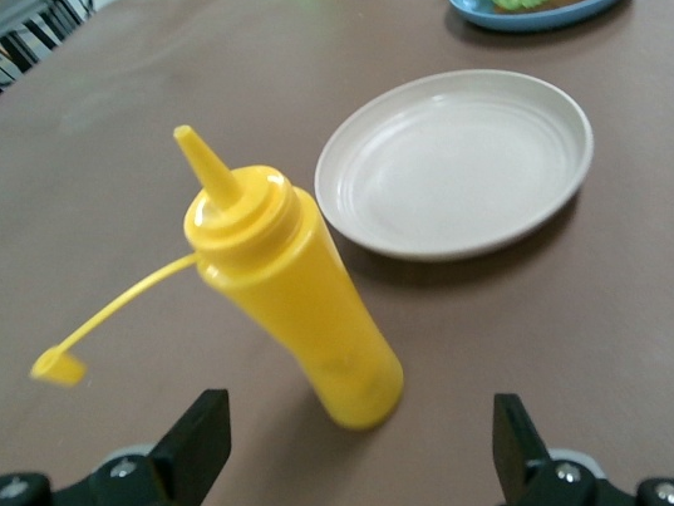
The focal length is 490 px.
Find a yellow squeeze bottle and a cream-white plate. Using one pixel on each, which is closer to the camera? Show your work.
Yellow squeeze bottle: pixel (256, 230), depth ≈ 15.4 cm
Cream-white plate: pixel (457, 161), depth ≈ 37.1 cm
Depths: 15.4 < 37.1
Closer to the camera: yellow squeeze bottle
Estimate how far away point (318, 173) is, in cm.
36.5
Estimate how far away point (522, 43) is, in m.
0.473
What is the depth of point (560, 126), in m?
0.354
